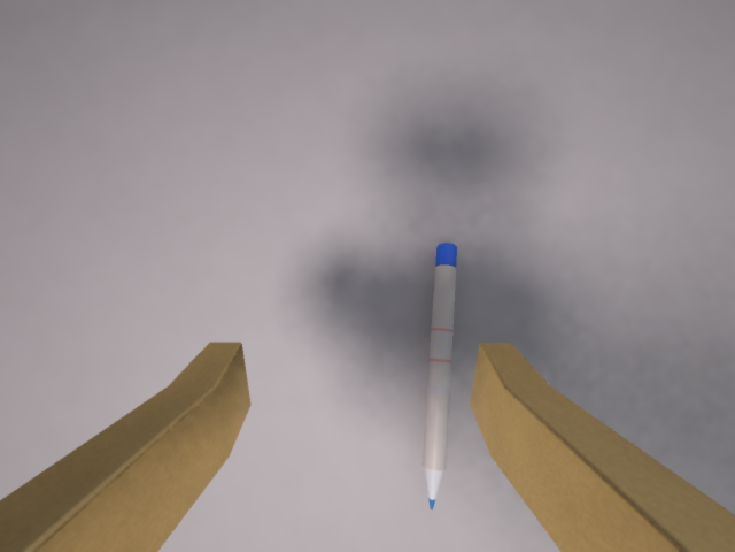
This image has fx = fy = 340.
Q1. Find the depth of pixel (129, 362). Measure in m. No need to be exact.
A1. 0.21

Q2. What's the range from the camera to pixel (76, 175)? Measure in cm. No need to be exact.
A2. 25

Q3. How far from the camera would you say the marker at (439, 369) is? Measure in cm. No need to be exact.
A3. 18

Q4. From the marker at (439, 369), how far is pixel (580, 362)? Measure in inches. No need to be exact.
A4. 3

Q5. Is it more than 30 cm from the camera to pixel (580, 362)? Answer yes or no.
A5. no

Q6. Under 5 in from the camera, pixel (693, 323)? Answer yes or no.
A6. no

